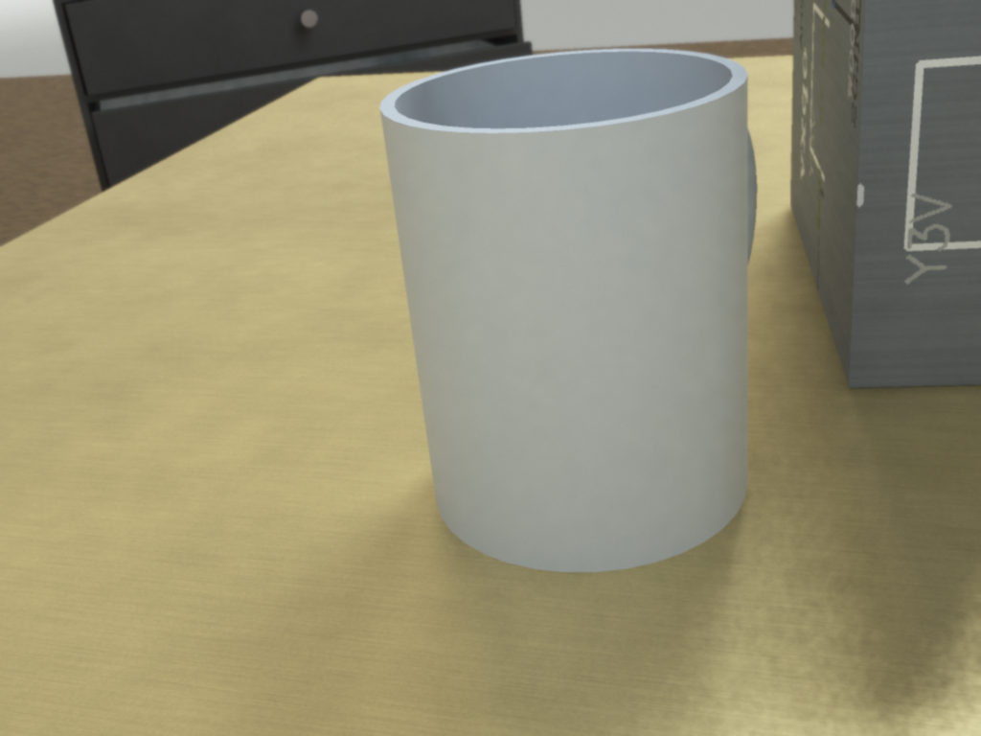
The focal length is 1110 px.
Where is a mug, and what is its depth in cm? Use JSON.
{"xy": [580, 298], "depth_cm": 21.3}
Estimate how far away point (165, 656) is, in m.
0.229
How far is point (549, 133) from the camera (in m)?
0.199
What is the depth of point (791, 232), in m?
0.418
